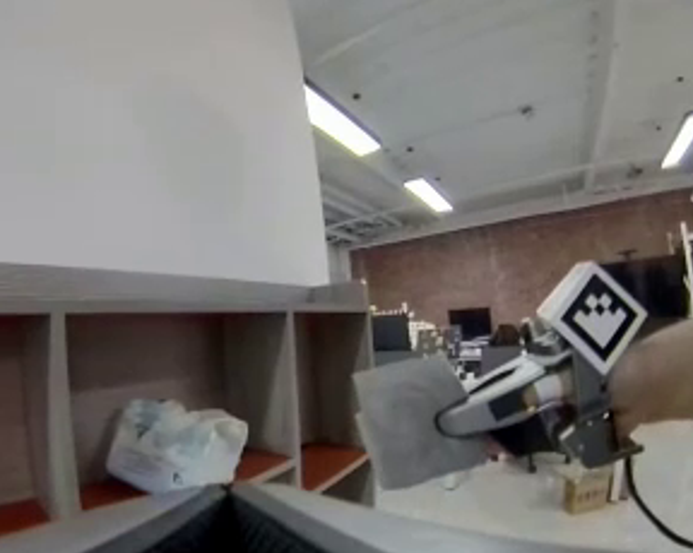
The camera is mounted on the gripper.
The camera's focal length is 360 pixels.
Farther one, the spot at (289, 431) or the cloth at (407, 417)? the spot at (289, 431)
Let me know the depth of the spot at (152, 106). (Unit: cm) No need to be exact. 47 centimetres
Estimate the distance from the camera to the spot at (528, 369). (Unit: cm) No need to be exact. 32 centimetres
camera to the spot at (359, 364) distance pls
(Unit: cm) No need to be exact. 71 centimetres
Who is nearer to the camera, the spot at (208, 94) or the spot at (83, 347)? the spot at (83, 347)
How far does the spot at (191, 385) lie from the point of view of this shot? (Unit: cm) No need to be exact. 46 centimetres
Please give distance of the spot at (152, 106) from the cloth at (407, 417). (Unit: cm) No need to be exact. 53 centimetres
